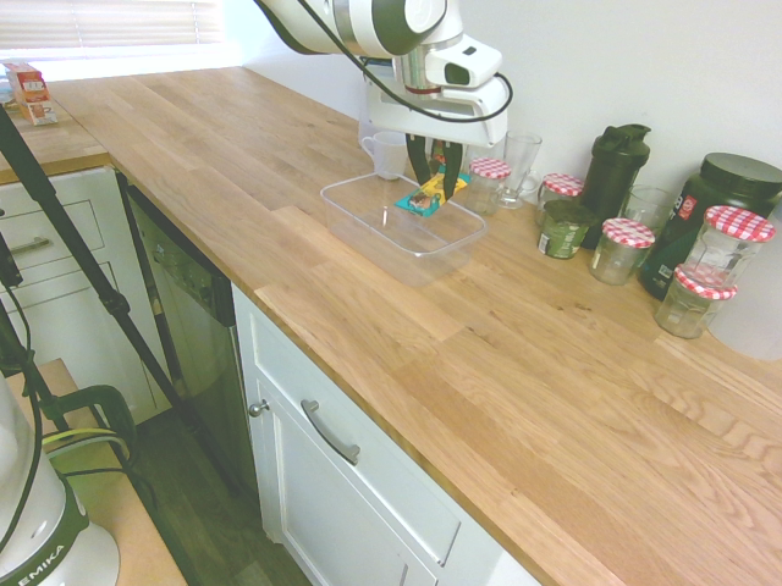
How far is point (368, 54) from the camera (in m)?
0.485
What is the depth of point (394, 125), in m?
0.655
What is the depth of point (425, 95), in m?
0.582
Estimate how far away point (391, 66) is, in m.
0.616
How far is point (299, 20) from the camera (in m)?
0.485
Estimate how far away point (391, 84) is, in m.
0.615
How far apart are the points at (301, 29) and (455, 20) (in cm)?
17.3
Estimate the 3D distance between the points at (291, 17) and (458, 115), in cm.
22.0
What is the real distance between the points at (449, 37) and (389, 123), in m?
0.153
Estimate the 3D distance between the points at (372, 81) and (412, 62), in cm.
9.8
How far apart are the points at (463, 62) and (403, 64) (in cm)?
7.2
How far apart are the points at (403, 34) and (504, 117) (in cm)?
18.3
